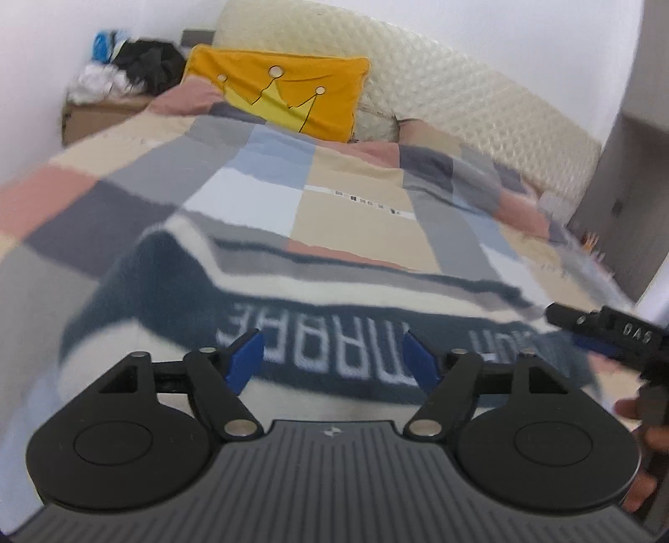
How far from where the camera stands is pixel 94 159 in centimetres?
43.6

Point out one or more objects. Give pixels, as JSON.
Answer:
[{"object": "navy-and-cream striped knitted sweater", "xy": [310, 334]}]

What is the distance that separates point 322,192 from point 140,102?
0.77 meters

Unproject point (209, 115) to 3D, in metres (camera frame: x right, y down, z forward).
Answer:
(-0.337, -0.397, 0.739)

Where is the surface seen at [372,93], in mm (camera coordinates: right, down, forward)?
(142, -611, 1020)

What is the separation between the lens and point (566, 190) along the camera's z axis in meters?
1.15

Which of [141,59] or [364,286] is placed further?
[141,59]

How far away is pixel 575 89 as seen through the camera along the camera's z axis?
0.97 metres

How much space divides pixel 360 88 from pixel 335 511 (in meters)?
1.11

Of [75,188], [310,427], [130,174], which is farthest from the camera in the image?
[130,174]

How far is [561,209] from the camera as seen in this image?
47.07 inches

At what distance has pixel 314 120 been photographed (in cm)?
90.9

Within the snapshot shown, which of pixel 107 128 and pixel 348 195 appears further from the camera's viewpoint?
pixel 107 128

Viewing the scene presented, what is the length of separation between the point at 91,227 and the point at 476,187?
92.6cm

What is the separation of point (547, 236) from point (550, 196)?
45.7 centimetres

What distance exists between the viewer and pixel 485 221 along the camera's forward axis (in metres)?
0.82

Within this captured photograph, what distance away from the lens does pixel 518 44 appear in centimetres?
92.0

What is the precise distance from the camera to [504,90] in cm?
98.0
